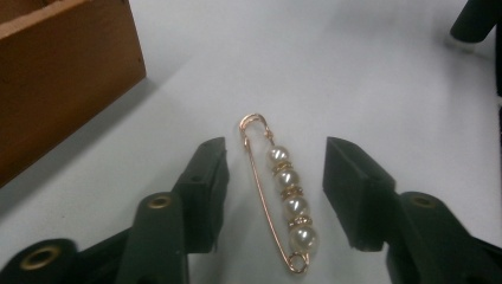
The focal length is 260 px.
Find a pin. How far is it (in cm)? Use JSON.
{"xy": [303, 239], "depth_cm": 10.1}
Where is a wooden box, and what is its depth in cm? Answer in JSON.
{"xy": [72, 64], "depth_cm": 10.5}
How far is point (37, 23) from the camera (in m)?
0.087
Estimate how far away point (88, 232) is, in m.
0.099
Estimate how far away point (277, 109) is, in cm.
14.8
